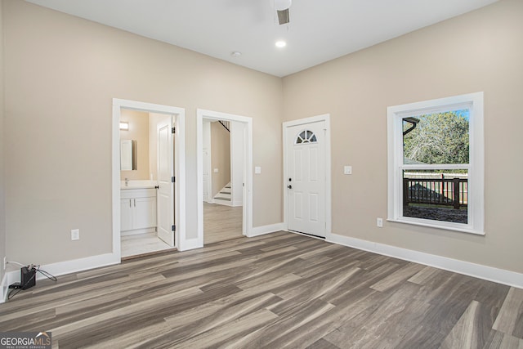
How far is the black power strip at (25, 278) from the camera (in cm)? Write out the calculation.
Edge pixels: (9, 285), (35, 285)
True span ~ 27.4 cm
Span in the image = 35 - 9 = 26 px
Focal length ~ 270 px
Distance from the camera = focal length * true span / span in the image = 270 * 27.4 / 26 = 284.5 cm
